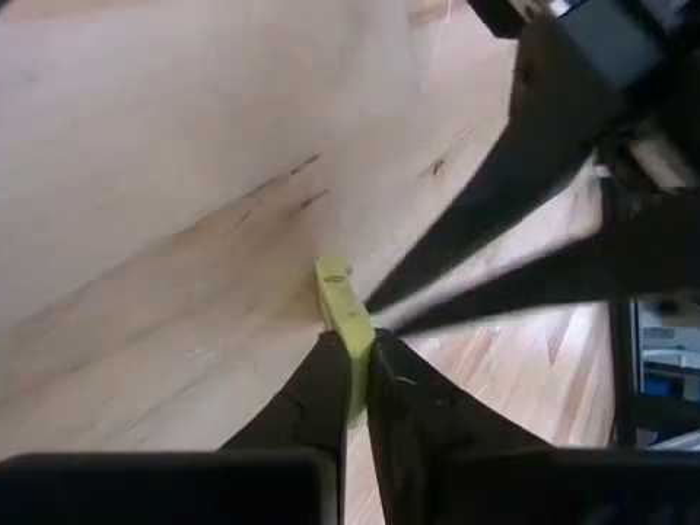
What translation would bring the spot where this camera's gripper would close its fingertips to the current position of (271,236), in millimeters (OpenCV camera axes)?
(-22, -27, 10)

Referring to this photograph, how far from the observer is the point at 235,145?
0.110 meters

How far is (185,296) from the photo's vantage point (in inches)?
3.93

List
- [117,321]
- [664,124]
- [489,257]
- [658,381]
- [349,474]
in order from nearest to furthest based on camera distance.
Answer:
[117,321] < [664,124] < [349,474] < [489,257] < [658,381]

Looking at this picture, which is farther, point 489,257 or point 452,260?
point 489,257

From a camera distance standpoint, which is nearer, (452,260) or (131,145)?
(131,145)

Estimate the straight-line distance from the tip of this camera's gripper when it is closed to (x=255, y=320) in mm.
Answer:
27

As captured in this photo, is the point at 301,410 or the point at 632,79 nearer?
the point at 301,410

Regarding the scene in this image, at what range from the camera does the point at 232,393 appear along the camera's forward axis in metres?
0.111

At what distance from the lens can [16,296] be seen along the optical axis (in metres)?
0.074

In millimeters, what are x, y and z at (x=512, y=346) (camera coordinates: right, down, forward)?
(92, 48, 274)

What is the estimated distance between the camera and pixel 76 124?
3.17 inches

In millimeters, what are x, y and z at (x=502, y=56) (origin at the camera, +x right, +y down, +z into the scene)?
(77, -105, 247)

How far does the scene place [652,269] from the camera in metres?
0.103

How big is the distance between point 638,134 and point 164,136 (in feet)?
0.348

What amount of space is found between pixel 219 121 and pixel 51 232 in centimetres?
4.5

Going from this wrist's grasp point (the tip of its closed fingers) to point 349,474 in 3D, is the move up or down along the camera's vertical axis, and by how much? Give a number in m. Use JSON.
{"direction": "down", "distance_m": 0.048}

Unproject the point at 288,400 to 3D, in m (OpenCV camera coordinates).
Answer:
(-0.009, 0.021, 0.070)

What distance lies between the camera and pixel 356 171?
149mm

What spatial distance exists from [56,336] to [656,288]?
118 millimetres

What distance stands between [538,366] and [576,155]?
24.0 centimetres

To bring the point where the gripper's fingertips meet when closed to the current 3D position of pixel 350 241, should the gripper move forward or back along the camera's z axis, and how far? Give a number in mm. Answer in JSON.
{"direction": "forward", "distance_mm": 37}

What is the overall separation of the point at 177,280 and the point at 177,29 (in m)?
0.053

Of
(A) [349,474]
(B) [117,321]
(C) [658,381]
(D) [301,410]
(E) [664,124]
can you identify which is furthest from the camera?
(C) [658,381]

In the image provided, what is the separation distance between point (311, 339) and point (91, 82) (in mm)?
83

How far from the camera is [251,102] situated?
113mm

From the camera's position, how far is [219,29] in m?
0.105
